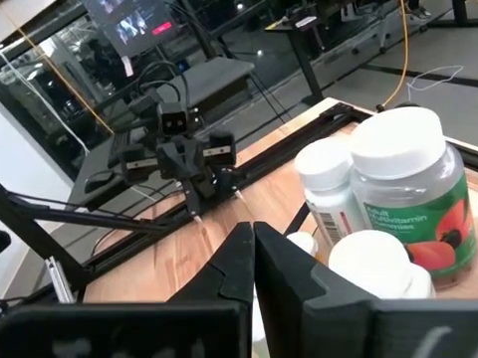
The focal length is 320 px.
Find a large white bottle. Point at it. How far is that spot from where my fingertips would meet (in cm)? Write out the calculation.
Where the fingertips would meet: at (257, 233), depth ~ 10.9 cm
Large white bottle: at (403, 189), depth ~ 18.3 cm
Ahead = object depth - fingertip depth = 18.3 - 10.9 = 7.4 cm
Right of the fingertips ~ 9.1 cm
Down from the fingertips ~ -1.2 cm
Distance = sqrt(ahead**2 + right**2 + down**2) = sqrt(7.4**2 + 9.1**2 + (-1.2)**2) = 11.8 cm
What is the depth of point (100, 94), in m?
3.52
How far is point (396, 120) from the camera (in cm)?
19.5
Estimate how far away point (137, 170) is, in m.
0.52
